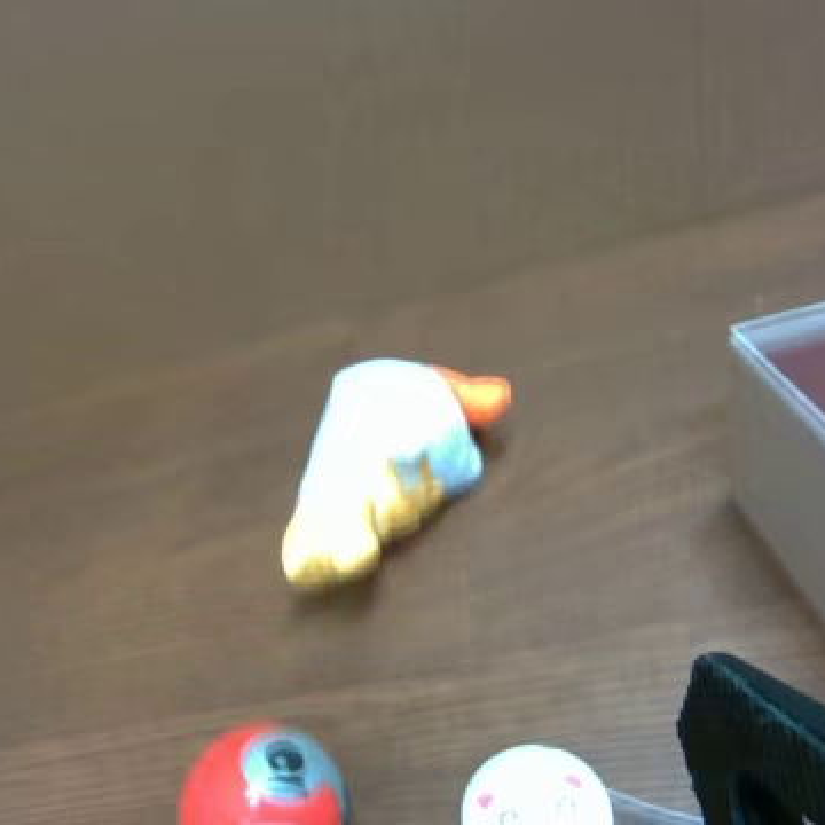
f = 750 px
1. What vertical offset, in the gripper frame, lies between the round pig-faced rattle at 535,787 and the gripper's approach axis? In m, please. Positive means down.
+0.158
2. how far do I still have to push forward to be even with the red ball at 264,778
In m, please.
0.094
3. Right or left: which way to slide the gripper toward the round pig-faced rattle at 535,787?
right
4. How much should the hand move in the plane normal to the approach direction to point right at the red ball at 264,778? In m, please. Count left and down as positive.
+0.019, +0.139
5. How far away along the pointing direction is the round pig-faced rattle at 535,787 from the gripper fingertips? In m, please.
0.105
